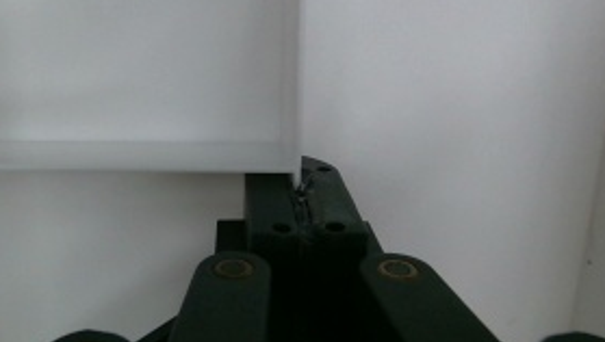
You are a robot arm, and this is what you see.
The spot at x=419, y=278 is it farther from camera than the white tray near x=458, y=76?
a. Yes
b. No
b
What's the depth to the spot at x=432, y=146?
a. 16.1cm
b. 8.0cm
a
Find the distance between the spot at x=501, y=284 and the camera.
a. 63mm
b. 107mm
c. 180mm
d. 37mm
c
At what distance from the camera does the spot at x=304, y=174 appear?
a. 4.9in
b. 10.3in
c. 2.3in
a
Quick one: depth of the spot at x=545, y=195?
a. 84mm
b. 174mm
b
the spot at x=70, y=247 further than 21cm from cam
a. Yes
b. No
b
